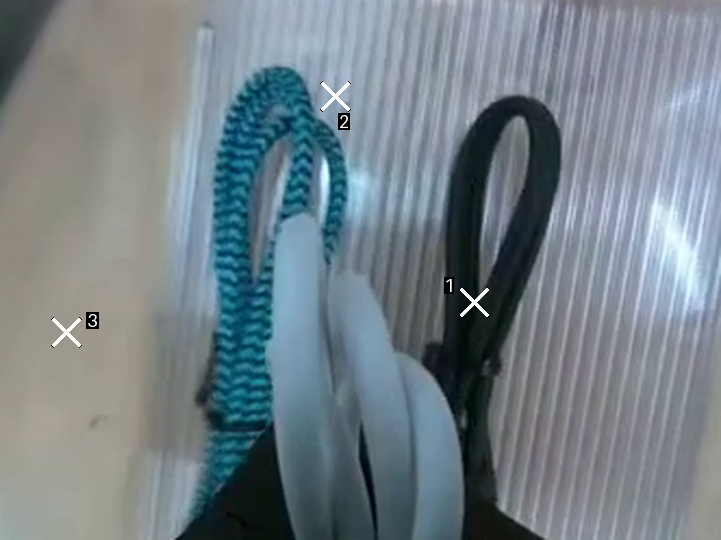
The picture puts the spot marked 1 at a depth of 15.3 cm.
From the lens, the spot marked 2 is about 15.6 cm away.
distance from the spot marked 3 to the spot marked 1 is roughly 9.2 cm
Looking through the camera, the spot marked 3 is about 15.6 cm away.
